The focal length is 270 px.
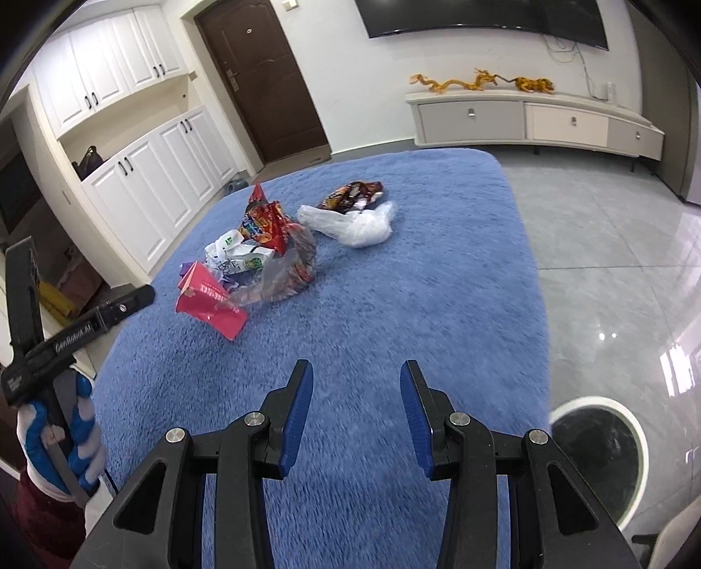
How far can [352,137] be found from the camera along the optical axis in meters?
1.582

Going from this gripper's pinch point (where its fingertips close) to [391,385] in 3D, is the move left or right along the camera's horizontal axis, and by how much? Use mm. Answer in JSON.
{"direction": "right", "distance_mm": 22}

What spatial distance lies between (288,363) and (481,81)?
1.660 m

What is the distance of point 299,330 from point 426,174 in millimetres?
263

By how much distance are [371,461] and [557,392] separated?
1.958 feet

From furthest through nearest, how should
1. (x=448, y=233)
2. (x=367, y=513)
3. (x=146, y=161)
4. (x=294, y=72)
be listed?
(x=294, y=72)
(x=146, y=161)
(x=448, y=233)
(x=367, y=513)

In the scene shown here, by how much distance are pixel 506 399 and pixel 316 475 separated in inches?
4.90

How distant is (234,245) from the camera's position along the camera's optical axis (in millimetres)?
290

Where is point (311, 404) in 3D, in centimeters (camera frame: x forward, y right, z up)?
(17.6, -3.1, -7.3)

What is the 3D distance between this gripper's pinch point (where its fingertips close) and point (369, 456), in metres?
0.059

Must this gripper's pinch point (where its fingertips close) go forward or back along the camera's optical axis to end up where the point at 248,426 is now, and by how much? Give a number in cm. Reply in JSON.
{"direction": "back", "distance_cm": 5.8}

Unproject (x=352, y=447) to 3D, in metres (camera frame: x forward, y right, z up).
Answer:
(0.148, -0.003, -0.092)

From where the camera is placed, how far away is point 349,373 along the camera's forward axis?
0.183 meters

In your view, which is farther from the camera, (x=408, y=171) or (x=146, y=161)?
(x=146, y=161)

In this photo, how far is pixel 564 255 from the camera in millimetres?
716

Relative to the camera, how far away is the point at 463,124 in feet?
3.681

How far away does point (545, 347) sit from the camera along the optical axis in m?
0.149

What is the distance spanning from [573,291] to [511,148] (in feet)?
3.900

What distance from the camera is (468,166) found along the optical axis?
1.050 ft

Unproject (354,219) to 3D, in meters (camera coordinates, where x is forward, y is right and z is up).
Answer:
(0.248, -0.002, 0.075)

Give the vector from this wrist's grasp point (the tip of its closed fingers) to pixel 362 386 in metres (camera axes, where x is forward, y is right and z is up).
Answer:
(0.045, 0.003, -0.022)

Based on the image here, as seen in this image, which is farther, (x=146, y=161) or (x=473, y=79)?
(x=146, y=161)

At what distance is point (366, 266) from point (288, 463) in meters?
0.199

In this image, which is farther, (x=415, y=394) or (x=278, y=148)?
(x=278, y=148)

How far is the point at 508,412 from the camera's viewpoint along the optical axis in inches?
5.16

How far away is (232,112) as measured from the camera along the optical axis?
1920 millimetres

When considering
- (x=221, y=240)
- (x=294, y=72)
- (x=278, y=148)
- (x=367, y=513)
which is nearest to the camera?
(x=367, y=513)
